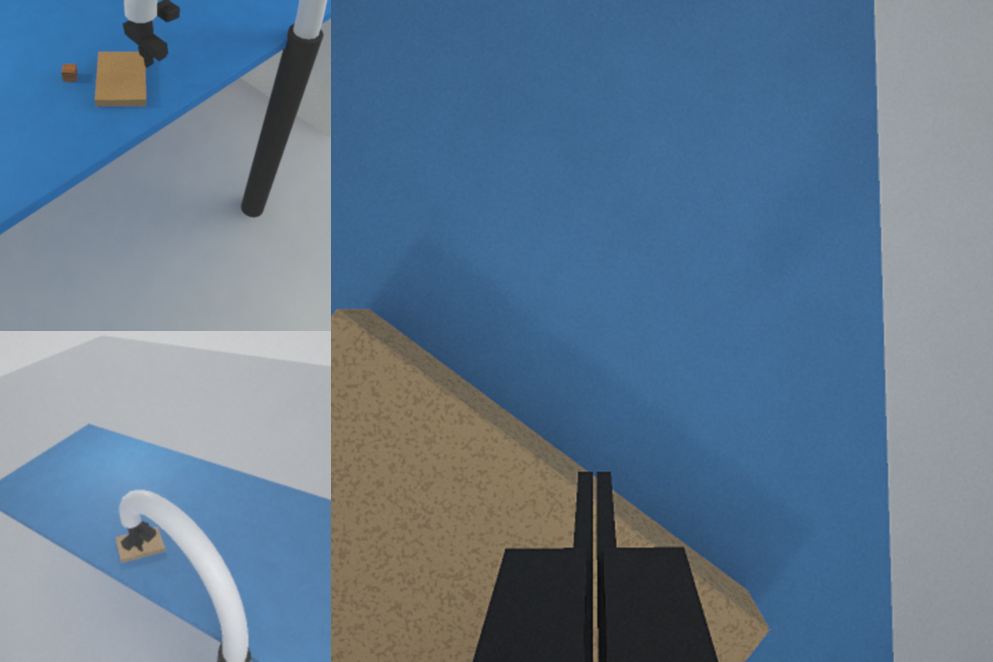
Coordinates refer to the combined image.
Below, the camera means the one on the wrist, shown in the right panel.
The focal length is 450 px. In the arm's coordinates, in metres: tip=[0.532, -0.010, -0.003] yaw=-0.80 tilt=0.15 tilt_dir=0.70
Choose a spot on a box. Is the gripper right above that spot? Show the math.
Box: pixel (385, 517)
Spot straight below the gripper: (593, 444)
Offset right in the picture ≈ -0.064 m
Offset up in the picture ≈ -0.016 m
Picture right, in the arm's axes = (cos(yaw), sin(yaw)) = (cos(-0.80), sin(-0.80)) = (0.697, -0.717)
Picture up, in the arm's axes = (-sin(yaw), cos(yaw)) = (0.717, 0.697)
Move = offset right × picture right + offset up × picture up = -0.064 × (0.697, -0.717) + (-0.016) × (0.717, 0.697) = (-0.056, 0.035) m
Target = tip + move = (0.532, -0.010) + (-0.056, 0.035) = (0.476, 0.025) m
Distance to move = √((-0.056)² + 0.035²) = 0.066 m
Lined up (within 0.02 m)? 0.066 ≥ 0.02, so no
